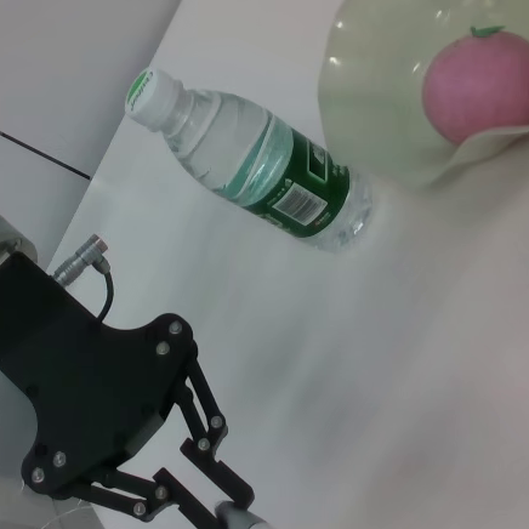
Prompt: Tell me the width of the bottle in the real world.
Response: 57mm.

